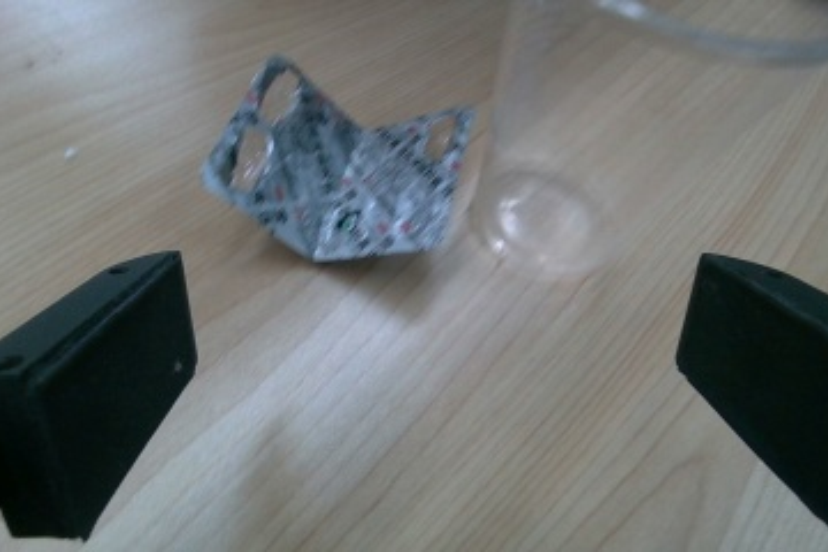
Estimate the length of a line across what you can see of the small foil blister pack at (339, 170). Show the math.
Real size: about 7.0 cm
Opposite edges: (221, 138), (452, 201)
Size in the image = sqrt((452 - 221)^2 + (201 - 138)^2) = 239 px
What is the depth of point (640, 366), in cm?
15.1
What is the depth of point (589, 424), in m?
0.14
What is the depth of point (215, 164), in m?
0.14
